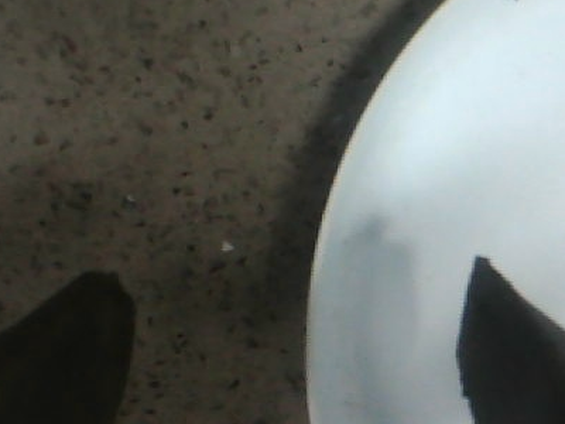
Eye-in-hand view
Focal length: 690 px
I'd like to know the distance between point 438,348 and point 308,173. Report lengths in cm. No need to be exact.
5
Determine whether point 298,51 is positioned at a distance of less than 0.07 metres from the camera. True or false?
false
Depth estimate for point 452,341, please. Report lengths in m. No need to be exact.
0.15
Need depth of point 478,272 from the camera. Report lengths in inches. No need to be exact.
5
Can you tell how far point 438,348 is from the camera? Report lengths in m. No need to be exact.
0.15
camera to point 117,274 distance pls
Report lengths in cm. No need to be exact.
14
